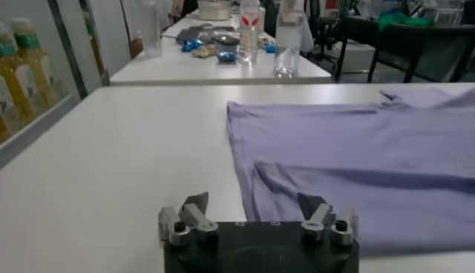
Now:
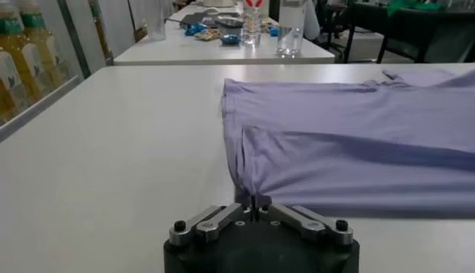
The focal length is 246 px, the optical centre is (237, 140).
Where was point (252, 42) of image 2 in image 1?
[249, 59]
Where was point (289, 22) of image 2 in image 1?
[287, 42]
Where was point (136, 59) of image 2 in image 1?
[132, 78]
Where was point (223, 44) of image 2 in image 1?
[220, 62]
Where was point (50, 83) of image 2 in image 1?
[44, 103]
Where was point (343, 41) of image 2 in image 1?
[335, 53]
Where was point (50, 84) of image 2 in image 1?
[43, 105]
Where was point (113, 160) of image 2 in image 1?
[111, 196]
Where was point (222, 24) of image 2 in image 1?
[218, 41]
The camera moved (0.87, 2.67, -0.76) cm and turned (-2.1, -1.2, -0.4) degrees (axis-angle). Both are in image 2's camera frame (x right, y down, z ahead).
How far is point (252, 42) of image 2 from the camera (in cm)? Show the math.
Match in image 1: (249, 59)
Lens distortion: small
Without the rotation = (249, 59) rotated by (2.1, 1.2, 0.4) degrees = (255, 49)
Parallax in y = 49 − 42 = 7 px, too small to triangulate
Depth ≈ 77.2 cm
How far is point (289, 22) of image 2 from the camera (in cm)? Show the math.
Match in image 1: (287, 42)
Lens distortion: small
Without the rotation = (287, 42) rotated by (2.1, 1.2, 0.4) degrees = (294, 31)
Parallax in y = 31 − 22 = 9 px, too small to triangulate
Depth ≈ 62.6 cm
